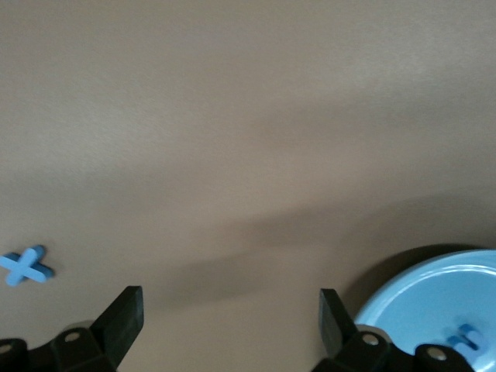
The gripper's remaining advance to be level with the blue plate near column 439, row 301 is 67 millimetres.
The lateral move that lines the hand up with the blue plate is 159 millimetres right.
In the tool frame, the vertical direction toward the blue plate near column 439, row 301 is down.
